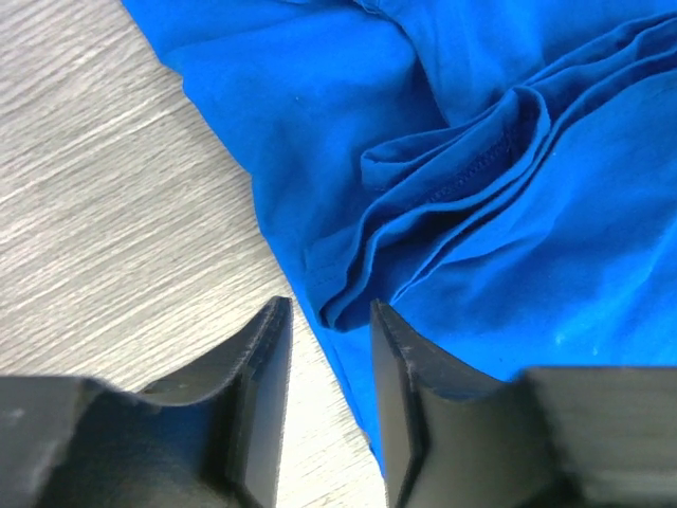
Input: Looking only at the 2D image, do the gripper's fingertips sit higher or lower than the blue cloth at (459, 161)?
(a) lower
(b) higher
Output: (a)
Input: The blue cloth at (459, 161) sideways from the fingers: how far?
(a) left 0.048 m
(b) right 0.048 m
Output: (b)
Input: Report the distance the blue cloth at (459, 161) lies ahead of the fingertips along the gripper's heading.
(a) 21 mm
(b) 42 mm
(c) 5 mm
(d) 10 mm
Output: (b)
